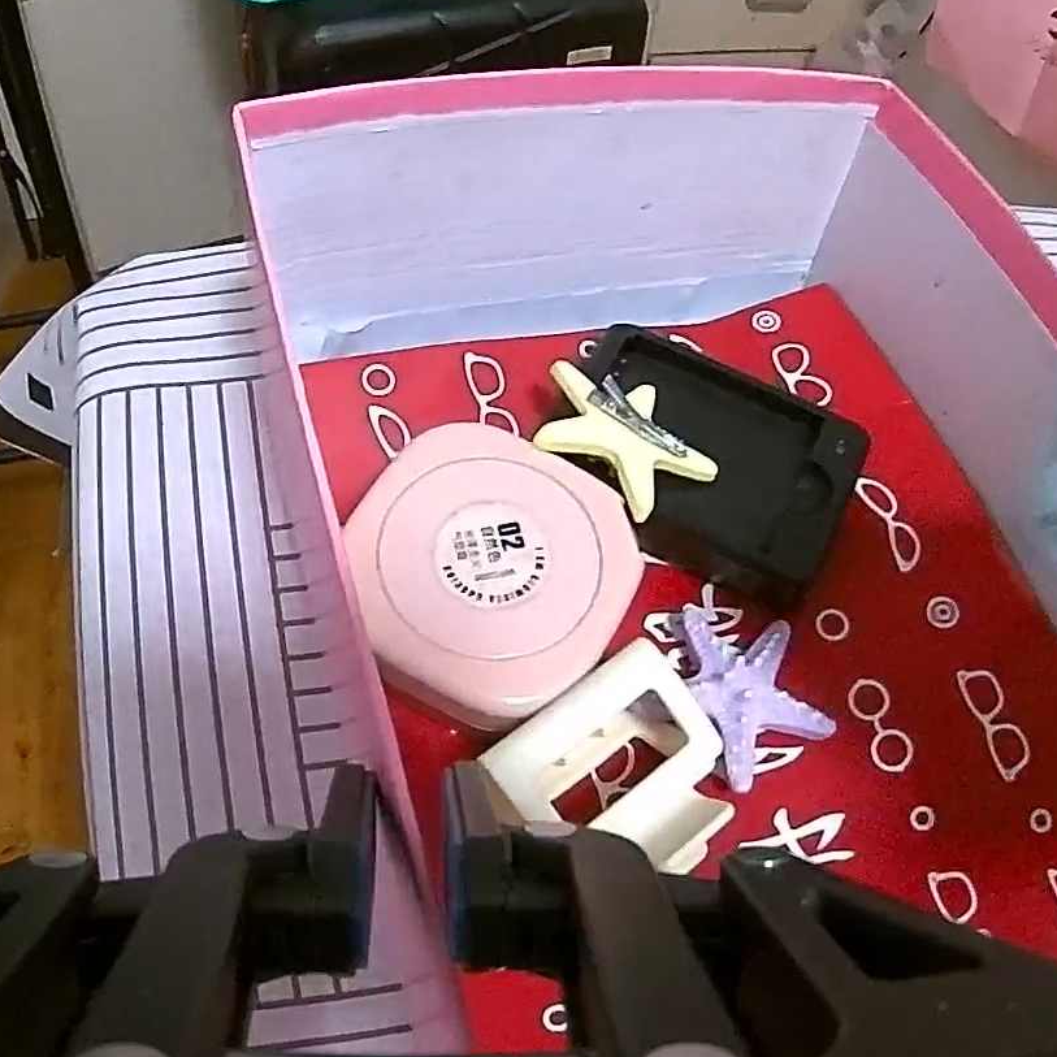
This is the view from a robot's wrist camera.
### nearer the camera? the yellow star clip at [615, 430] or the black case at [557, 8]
The yellow star clip.

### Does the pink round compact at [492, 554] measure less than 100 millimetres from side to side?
Yes.

